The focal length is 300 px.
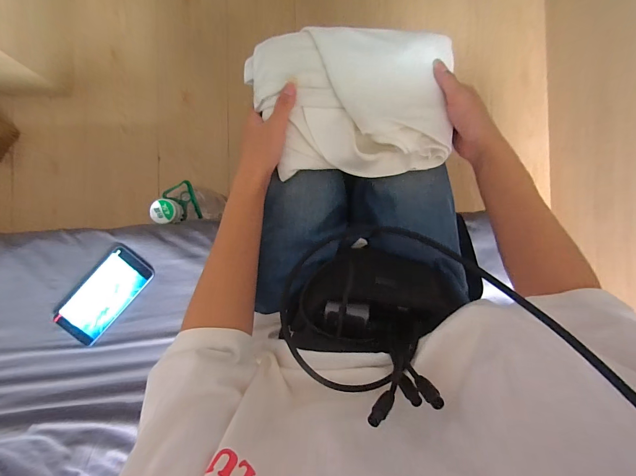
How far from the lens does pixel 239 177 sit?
36.2 cm

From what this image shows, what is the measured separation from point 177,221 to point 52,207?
22.05 inches

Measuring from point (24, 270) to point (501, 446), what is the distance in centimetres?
69.5

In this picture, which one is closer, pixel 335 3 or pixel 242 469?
pixel 242 469

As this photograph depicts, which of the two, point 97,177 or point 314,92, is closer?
point 314,92

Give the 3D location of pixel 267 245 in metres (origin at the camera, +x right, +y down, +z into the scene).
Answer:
(-0.065, 0.010, 0.388)

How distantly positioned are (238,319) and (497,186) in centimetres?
34.6

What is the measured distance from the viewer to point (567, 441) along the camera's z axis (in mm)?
167

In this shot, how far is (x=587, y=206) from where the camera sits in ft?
2.793

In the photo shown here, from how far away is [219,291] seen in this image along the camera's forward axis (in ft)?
1.073

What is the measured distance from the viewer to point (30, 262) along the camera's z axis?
1.674ft

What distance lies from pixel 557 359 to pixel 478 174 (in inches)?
9.60

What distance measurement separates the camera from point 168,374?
10.84 inches

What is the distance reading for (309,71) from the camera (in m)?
0.375

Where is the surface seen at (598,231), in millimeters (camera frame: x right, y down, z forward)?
(763, -18, 810)

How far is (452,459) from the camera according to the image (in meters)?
0.186

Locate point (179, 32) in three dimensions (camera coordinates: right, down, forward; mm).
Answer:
(-402, -598, 865)

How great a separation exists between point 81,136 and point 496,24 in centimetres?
130.5

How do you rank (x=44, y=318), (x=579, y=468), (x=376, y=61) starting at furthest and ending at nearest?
(x=44, y=318), (x=376, y=61), (x=579, y=468)

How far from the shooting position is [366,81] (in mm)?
370

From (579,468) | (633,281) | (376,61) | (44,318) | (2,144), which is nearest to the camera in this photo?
(579,468)

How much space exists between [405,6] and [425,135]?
823mm

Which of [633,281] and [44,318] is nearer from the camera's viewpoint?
[44,318]
